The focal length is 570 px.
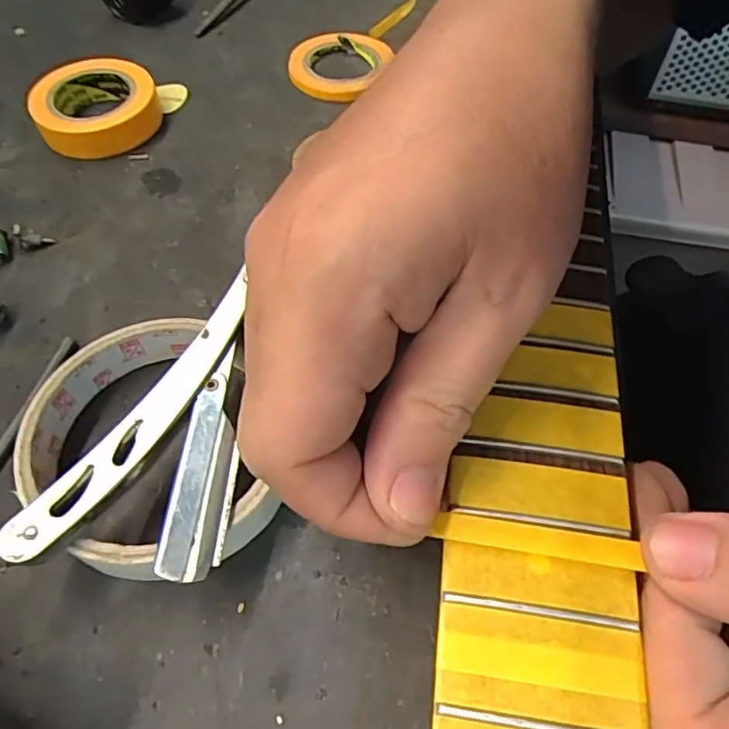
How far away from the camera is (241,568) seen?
0.569 feet

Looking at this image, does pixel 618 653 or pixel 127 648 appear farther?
pixel 127 648

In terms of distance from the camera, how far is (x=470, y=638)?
13.9cm

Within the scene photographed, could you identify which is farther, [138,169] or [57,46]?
[57,46]

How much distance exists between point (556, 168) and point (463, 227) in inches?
1.27

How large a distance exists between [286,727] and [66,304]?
17.5 cm

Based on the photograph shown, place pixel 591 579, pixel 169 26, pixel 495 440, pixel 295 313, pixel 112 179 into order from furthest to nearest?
pixel 169 26 → pixel 112 179 → pixel 495 440 → pixel 591 579 → pixel 295 313

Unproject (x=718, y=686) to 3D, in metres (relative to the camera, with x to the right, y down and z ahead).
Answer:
(0.077, 0.070, 0.125)

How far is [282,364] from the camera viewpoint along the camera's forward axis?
124 mm

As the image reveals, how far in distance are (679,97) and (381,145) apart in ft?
3.05

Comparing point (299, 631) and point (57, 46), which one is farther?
point (57, 46)

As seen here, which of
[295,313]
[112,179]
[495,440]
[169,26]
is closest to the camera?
[295,313]

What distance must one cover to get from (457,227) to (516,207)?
0.053 feet

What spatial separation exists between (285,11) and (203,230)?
0.668 feet

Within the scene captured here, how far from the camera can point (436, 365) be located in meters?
0.14

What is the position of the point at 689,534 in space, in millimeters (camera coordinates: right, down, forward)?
(79, 42, 140)

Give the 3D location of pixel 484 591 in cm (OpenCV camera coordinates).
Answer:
(3.0, 5.7, 14.4)

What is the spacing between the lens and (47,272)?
9.48 inches

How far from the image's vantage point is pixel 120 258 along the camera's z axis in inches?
9.63

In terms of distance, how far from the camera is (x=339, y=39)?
12.93 inches

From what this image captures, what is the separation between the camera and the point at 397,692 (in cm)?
15.6

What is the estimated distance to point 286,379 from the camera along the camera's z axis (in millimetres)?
124
